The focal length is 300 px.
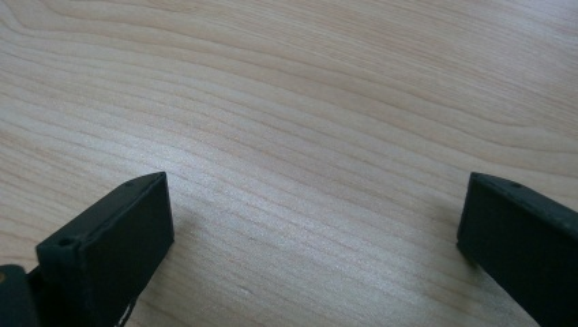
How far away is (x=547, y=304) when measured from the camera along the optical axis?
6.2 cm

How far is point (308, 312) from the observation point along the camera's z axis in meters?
0.087

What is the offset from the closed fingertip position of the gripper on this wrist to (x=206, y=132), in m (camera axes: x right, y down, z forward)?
(-0.041, -0.018, 0.002)

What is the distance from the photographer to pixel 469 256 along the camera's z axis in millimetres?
94

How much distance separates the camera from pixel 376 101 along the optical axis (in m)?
0.121

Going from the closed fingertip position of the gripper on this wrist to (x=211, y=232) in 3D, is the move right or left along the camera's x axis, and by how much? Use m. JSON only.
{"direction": "left", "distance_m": 0.034}

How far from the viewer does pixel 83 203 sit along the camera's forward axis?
0.334 ft

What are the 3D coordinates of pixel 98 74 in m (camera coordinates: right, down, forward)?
(-0.083, -0.039, 0.128)

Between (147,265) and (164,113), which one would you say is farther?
(164,113)

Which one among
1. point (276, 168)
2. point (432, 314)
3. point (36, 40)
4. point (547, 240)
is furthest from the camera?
point (36, 40)

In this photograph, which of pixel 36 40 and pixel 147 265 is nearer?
pixel 147 265

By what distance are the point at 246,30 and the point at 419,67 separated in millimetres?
81

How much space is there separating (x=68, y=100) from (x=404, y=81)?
0.462ft

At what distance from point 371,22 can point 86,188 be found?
0.141 metres

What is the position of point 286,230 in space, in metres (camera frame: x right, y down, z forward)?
(0.000, 0.022, 0.098)

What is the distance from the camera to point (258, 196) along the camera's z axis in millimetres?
103

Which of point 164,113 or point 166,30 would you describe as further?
point 166,30

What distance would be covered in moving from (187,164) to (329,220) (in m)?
0.055

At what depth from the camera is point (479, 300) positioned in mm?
88

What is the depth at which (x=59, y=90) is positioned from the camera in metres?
0.124

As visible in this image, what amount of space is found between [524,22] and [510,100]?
52 mm

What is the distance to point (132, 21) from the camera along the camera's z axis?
14.4 centimetres

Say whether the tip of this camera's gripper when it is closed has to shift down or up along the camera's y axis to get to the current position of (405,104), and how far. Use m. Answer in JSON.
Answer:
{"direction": "up", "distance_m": 0.031}

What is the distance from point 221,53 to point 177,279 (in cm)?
9.5

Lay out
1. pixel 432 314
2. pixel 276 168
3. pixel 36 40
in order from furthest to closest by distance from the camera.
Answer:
pixel 36 40 > pixel 276 168 > pixel 432 314

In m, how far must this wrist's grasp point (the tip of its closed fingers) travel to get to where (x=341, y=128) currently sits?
0.023

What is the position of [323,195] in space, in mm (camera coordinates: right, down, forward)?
(12, 11, 103)
